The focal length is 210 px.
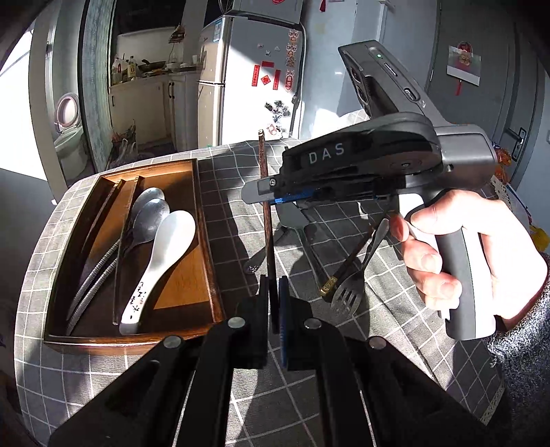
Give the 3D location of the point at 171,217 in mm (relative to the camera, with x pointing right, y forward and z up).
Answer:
(-105, 200, 10)

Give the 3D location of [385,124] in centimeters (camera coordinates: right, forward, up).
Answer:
(4.8, 7.3, 4.4)

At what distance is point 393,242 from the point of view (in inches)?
10.19

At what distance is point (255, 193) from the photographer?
166 mm

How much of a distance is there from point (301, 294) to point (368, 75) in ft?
0.610

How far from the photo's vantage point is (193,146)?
116.4cm

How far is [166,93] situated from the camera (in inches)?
58.62

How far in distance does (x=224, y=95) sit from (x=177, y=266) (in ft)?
2.609

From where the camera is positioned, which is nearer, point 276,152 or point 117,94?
point 276,152

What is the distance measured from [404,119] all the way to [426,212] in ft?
0.188

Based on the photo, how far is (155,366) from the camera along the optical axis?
5.0cm

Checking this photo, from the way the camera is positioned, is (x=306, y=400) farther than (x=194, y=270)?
No

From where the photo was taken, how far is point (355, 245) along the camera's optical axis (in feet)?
0.816

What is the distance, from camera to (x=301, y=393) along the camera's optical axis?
0.399 ft

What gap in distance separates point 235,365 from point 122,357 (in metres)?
0.137

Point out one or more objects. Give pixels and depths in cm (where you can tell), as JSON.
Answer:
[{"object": "chopstick", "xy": [266, 220]}, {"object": "metal fork", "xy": [350, 292], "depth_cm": 19.6}, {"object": "tray", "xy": [206, 248], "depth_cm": 18.2}]

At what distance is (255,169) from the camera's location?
36.1 centimetres

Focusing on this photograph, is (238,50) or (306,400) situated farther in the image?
(238,50)
